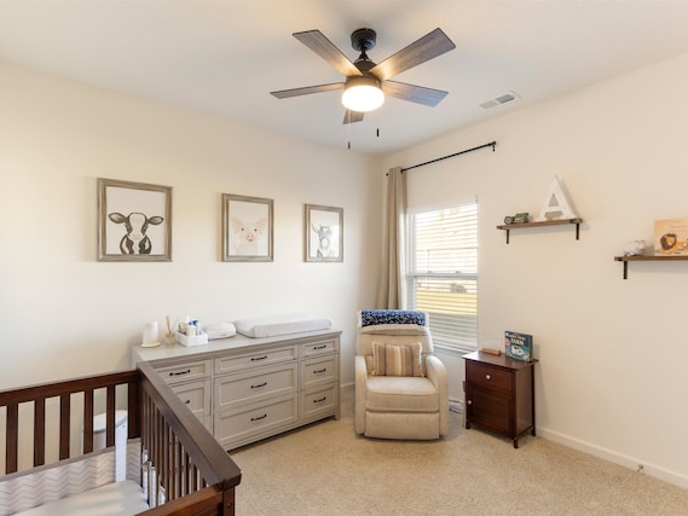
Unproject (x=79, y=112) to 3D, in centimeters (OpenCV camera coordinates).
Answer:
(-191, -105, 255)

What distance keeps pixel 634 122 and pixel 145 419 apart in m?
3.54

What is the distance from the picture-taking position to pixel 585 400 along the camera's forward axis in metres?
2.80

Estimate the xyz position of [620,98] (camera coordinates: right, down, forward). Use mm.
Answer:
(1945, -1123, 2613)

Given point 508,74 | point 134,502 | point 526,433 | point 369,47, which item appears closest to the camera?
point 134,502

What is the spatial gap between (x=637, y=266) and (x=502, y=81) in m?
1.59

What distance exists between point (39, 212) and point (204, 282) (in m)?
1.24

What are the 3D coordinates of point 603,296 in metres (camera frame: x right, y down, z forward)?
(1.90, 0.28, 2.71)

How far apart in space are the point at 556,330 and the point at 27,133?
163 inches

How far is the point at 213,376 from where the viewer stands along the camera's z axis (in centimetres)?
263

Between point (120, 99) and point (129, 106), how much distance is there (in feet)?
0.25

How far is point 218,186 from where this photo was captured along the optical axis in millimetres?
3195

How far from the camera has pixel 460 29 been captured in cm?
203

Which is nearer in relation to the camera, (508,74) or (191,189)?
(508,74)

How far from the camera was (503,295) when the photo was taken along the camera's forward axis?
130 inches

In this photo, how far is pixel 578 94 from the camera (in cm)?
281

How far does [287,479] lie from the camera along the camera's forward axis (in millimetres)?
2389

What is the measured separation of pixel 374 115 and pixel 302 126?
69cm

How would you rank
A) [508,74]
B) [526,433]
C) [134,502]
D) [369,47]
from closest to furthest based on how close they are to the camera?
1. [134,502]
2. [369,47]
3. [508,74]
4. [526,433]

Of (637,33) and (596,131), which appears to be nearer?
(637,33)

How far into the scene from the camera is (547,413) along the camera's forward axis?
9.85 feet

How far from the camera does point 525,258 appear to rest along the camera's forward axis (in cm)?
315
